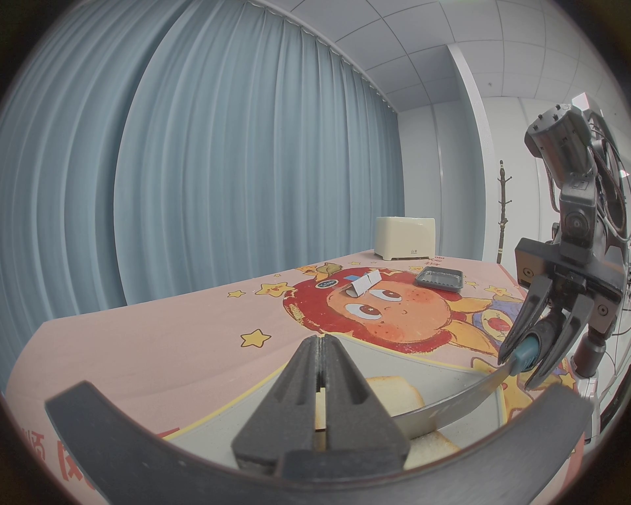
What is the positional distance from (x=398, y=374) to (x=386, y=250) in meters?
0.52

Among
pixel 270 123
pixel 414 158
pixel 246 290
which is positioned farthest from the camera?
pixel 414 158

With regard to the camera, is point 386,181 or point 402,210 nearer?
point 386,181

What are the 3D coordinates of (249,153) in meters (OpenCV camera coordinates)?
(-0.361, -0.545, 0.842)

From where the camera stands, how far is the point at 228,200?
0.82m

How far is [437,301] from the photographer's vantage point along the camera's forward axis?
263mm

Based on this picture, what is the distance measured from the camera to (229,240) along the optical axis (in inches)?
33.32

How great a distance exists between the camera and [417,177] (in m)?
2.36

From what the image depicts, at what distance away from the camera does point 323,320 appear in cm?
23.5

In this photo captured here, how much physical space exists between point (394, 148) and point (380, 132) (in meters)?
0.46

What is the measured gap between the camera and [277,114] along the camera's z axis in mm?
904

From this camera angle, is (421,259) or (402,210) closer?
(421,259)

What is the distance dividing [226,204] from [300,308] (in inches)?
30.60

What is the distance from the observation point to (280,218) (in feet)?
3.37

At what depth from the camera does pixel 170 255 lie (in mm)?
617

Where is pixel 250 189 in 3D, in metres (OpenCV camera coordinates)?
(-0.352, -0.340, 0.877)

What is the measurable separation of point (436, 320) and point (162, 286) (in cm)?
93.7

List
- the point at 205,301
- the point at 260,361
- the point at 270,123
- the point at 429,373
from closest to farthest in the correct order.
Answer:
the point at 429,373, the point at 260,361, the point at 205,301, the point at 270,123

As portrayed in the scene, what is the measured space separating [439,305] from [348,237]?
1.32 meters

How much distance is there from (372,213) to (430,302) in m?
1.70

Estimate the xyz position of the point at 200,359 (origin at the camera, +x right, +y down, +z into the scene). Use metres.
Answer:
(-0.122, 0.116, 0.143)

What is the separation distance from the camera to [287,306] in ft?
0.92

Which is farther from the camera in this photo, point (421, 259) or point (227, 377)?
point (421, 259)
